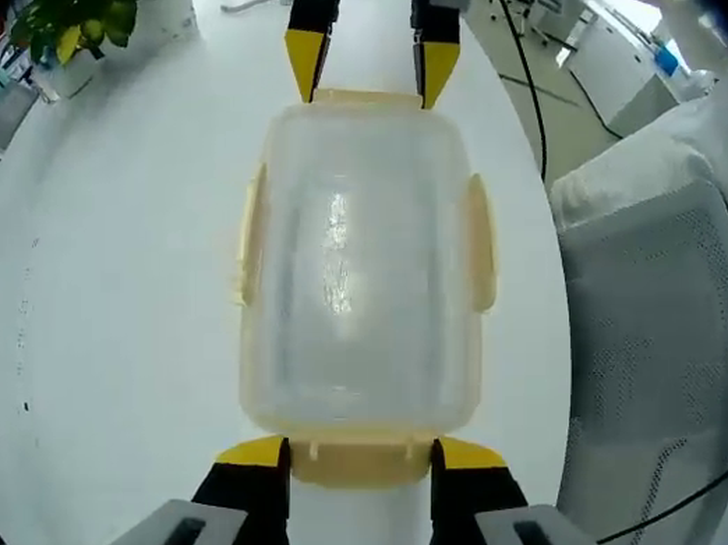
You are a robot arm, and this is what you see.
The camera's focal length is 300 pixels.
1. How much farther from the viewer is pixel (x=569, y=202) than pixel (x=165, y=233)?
5.8cm
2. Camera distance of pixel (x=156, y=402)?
17.4cm
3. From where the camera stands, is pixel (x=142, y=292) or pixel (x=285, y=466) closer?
Pixel (x=285, y=466)
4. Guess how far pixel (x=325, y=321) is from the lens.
17.9cm
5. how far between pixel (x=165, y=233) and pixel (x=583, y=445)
43.1cm
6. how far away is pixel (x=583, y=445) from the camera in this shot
18.5cm
